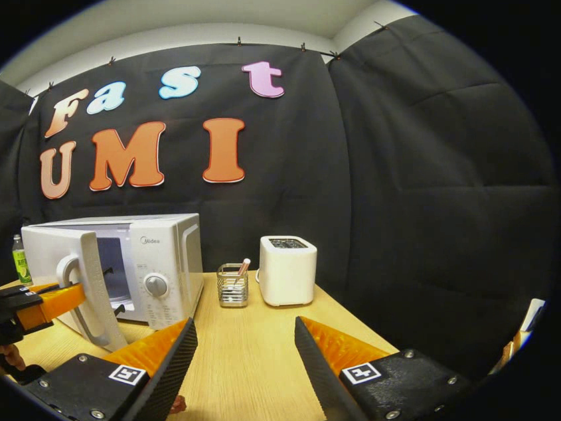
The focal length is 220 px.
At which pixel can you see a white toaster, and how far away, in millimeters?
(287, 269), 422 millimeters

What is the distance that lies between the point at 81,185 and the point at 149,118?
1.407 ft

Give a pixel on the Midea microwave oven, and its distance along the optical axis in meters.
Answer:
[157, 261], 0.274 meters

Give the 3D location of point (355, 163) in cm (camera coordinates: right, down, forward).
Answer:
(31.7, -22.2, 82.7)

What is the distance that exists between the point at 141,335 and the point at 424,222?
0.811m

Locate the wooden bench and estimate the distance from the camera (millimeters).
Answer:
(249, 354), 262 millimeters

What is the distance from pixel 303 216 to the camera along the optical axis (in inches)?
31.95

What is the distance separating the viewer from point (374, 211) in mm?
735

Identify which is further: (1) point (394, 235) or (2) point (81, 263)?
(1) point (394, 235)

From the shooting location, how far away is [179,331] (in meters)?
0.108

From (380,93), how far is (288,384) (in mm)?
1056

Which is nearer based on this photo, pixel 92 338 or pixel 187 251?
pixel 92 338

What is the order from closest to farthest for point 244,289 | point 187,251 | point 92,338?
point 92,338
point 187,251
point 244,289

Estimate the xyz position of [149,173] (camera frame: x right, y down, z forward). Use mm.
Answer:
(-470, -165, 657)

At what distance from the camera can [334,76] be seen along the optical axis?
897 mm

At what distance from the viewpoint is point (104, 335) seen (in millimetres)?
158

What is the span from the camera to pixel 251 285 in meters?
0.563

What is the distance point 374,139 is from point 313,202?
1.280 ft

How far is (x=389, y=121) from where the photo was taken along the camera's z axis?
0.675m

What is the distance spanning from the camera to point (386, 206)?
69.5 cm
